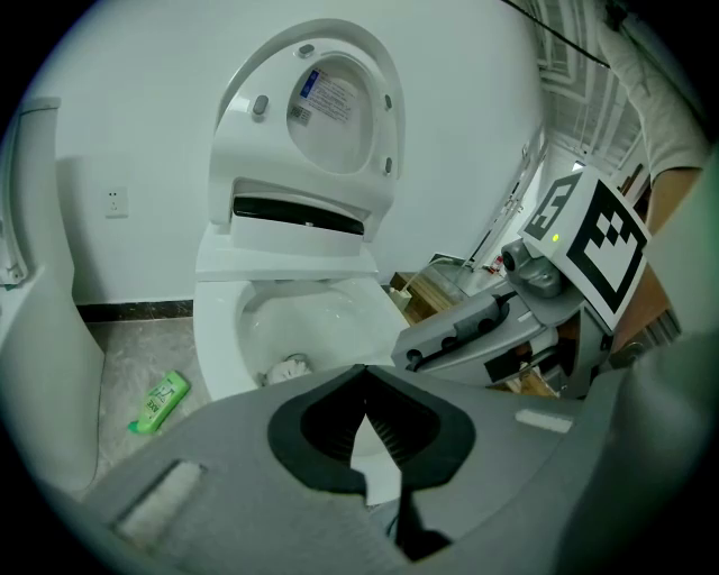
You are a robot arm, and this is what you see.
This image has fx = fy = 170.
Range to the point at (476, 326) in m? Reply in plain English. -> Estimated at 0.106 metres.
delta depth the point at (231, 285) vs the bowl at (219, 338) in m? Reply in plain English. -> Depth difference is 0.072 metres.
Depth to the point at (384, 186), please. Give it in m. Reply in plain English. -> Roughly 0.370 metres.
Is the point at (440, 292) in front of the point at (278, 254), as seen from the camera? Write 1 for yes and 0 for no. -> 0
